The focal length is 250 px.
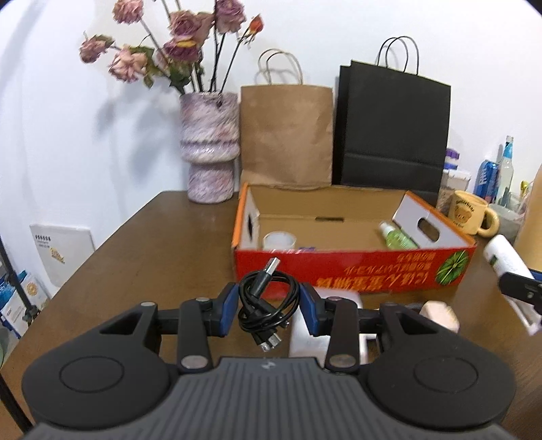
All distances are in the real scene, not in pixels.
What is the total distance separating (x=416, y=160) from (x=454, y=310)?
0.36 metres

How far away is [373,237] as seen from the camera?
44.4cm

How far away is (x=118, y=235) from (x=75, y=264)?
2.185ft

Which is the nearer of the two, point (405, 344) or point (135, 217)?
point (405, 344)

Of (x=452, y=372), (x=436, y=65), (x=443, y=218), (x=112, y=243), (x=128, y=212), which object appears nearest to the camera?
(x=452, y=372)

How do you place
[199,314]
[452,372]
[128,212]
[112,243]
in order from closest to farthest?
1. [452,372]
2. [199,314]
3. [112,243]
4. [128,212]

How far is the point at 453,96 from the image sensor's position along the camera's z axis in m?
0.51

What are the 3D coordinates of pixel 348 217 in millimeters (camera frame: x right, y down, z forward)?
(160, -18, 500)

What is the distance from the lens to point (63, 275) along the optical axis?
2.776ft

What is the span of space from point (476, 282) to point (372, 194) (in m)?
0.27

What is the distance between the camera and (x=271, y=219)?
486 mm

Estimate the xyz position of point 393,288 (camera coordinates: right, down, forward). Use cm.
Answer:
(15.9, 8.0, 29.2)

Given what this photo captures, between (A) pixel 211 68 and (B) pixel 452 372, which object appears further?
(A) pixel 211 68

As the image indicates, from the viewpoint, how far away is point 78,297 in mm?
261

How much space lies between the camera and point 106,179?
668 millimetres

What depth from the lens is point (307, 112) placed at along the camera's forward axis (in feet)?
1.69

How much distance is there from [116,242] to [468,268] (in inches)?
24.94

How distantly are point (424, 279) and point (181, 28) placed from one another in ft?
1.77

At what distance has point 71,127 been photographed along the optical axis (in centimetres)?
58.7

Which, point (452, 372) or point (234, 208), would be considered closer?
point (452, 372)

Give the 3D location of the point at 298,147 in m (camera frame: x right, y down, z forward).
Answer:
(0.064, -0.173, 0.540)

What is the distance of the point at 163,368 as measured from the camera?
2.09 inches

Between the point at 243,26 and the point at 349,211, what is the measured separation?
1.676 ft
